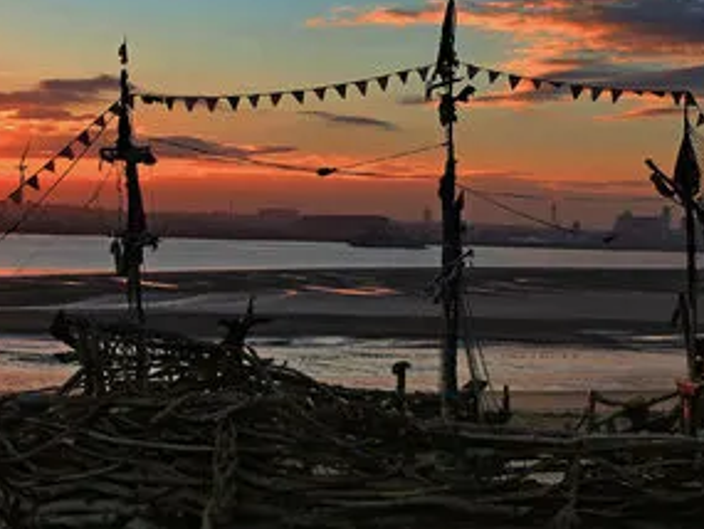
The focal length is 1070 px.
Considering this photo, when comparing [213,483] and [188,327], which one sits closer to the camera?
[213,483]

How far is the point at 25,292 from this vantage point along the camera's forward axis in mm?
58057

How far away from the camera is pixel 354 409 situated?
1116 centimetres

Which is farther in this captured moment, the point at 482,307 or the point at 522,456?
the point at 482,307

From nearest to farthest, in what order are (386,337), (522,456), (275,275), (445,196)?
(522,456) < (445,196) < (386,337) < (275,275)

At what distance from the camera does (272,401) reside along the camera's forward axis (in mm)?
10783

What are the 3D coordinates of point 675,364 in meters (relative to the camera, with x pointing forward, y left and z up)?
(30.88, -9.37, -2.91)

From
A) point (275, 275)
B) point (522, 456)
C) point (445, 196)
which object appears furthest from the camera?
point (275, 275)

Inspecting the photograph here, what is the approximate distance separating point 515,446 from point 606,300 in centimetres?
4915

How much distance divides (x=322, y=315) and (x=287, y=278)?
2998cm

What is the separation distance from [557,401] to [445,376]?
10465mm

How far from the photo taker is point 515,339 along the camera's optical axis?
38.2 m

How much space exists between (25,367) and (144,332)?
63.9ft

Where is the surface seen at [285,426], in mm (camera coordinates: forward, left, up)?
(10911, 674, -1647)

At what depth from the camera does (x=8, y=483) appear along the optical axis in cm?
1070

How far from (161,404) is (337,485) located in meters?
1.97

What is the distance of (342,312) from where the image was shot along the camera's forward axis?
47880mm

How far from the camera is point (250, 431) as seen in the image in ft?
35.5

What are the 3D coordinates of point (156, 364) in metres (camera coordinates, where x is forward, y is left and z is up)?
(12.17, 2.20, -1.13)

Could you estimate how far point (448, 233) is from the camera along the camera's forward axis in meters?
16.0

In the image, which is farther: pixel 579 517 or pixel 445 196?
pixel 445 196

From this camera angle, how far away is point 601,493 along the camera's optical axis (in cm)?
1077

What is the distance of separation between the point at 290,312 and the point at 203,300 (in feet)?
31.5
